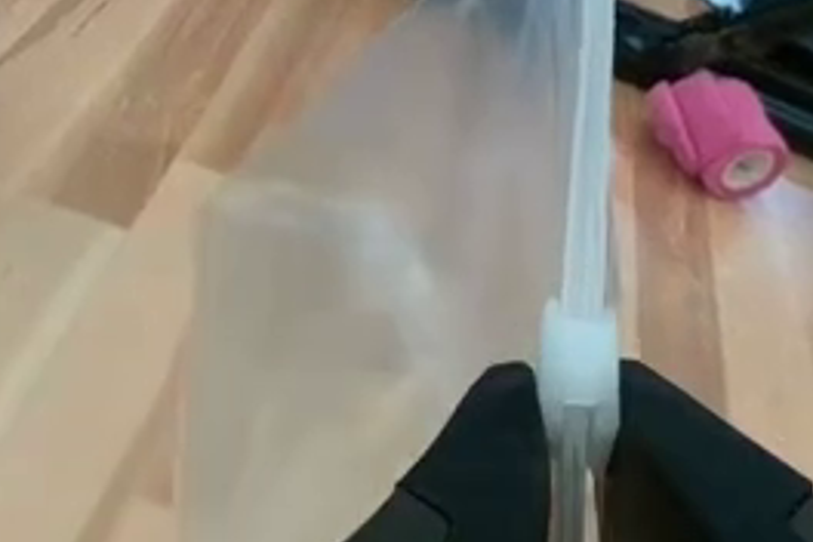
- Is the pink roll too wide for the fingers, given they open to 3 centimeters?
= Yes.
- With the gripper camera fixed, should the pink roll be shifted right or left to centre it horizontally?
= left
